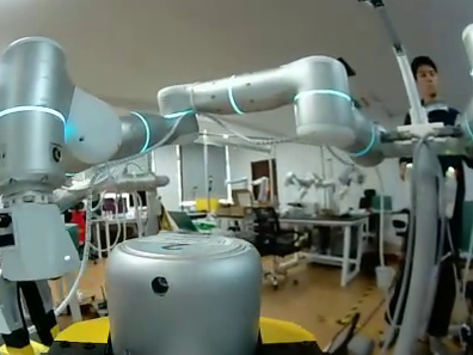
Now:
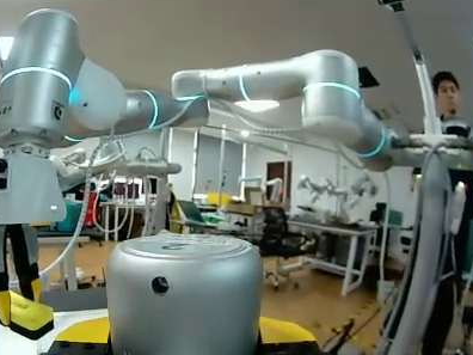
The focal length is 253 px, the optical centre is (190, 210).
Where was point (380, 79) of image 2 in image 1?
[356, 69]
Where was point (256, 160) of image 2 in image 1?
[240, 162]
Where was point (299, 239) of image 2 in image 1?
[292, 236]
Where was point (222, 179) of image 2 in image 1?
[209, 184]
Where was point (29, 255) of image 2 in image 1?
[44, 304]
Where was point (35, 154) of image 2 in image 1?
[38, 202]
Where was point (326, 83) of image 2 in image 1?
[317, 90]
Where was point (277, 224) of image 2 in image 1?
[268, 222]
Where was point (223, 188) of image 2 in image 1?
[211, 193]
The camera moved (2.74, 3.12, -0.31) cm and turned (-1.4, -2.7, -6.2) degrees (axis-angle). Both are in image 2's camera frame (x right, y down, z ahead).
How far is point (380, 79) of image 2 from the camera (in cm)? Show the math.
Match in image 1: (356, 69)
Lens distortion: too large to triangulate
Depth ~ 213.2 cm
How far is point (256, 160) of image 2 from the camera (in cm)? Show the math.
Match in image 1: (240, 162)
Lens distortion: small
Without the rotation = (240, 162) rotated by (1.4, 2.7, 6.2) degrees = (258, 161)
Parallax in x = 258 - 256 = 2 px, too small to triangulate
Depth ~ 526.3 cm
